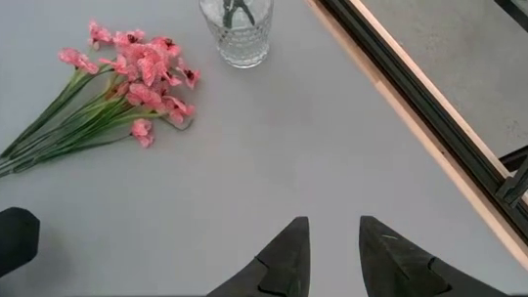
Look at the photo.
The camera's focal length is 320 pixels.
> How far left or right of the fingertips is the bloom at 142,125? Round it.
I'd say 0.18 m to the left.
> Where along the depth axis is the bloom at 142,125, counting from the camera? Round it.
It's 0.33 m away.
